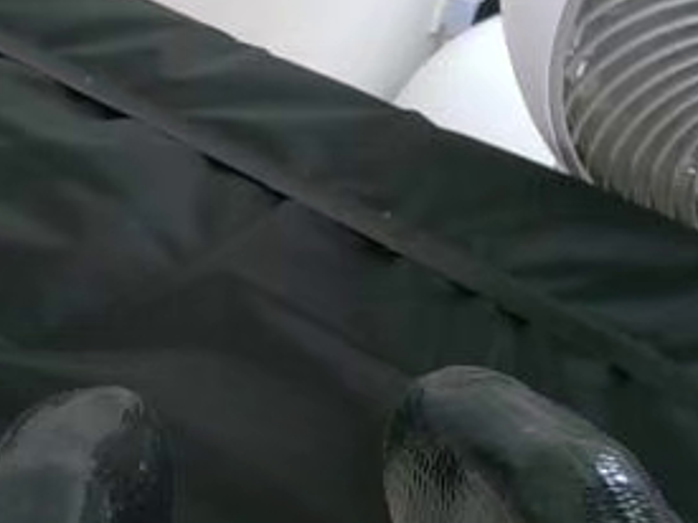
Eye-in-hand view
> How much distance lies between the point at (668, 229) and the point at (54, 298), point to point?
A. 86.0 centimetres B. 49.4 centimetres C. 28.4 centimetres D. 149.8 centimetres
C.
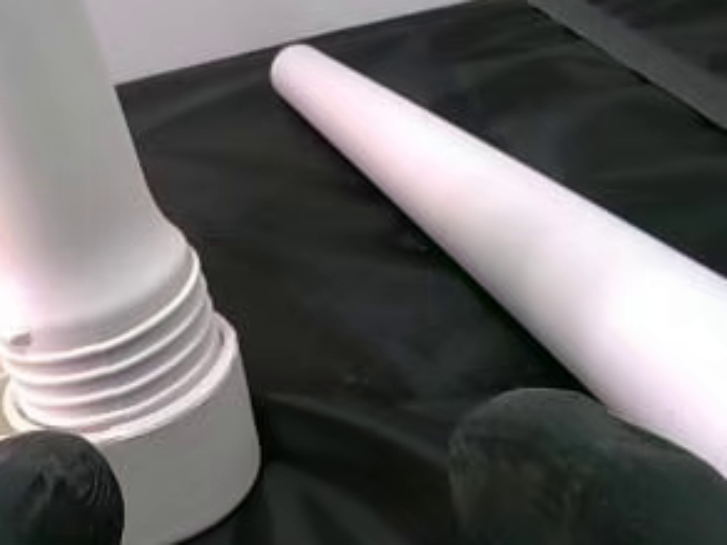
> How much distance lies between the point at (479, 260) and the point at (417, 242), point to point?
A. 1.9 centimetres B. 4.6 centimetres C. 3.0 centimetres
B.
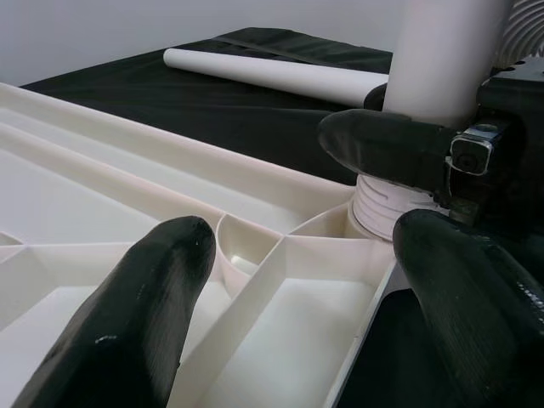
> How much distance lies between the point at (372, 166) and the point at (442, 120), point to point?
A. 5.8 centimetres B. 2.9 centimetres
B.
